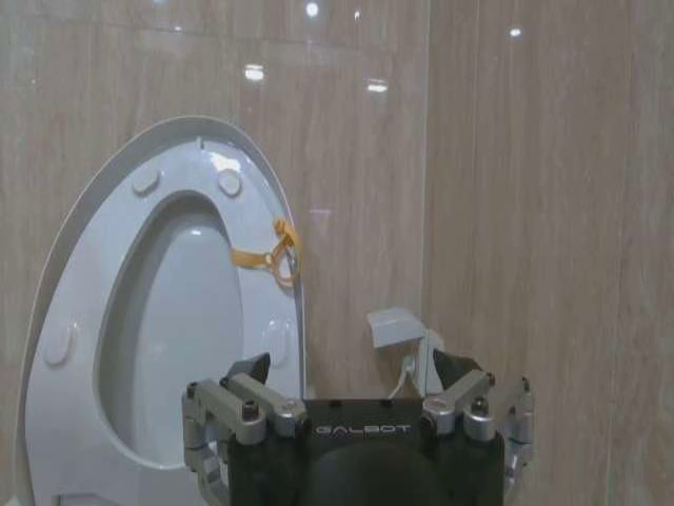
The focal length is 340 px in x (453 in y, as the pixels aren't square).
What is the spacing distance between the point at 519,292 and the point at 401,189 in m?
0.408

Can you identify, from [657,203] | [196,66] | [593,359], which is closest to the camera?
[657,203]

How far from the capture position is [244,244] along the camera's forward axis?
1.634 feet

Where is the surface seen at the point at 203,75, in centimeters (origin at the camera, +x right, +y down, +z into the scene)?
(-31.7, -31.6, 80.2)

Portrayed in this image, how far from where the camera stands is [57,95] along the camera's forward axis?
782 mm

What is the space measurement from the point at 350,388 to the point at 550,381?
19.74 inches

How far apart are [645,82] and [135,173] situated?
2.055 ft

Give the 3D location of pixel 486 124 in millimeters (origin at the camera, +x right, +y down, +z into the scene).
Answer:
(251, -166, 580)

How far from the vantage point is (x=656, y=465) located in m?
0.288

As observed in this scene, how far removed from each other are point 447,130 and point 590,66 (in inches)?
14.10

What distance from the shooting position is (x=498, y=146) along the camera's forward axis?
0.539 metres

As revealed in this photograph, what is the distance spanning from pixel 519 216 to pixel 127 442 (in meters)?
0.618

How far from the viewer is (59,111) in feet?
2.566

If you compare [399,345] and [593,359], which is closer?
[593,359]

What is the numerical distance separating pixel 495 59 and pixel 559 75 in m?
0.161

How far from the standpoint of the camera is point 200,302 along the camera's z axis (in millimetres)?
529

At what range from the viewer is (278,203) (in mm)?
525

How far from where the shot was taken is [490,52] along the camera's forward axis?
57.6 centimetres

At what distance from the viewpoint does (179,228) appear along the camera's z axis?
0.528 metres

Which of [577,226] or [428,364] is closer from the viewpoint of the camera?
[577,226]

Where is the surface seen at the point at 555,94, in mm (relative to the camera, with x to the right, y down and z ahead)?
(272, -151, 425)

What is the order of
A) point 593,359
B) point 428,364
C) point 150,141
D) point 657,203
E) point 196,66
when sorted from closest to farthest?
point 657,203, point 593,359, point 150,141, point 428,364, point 196,66
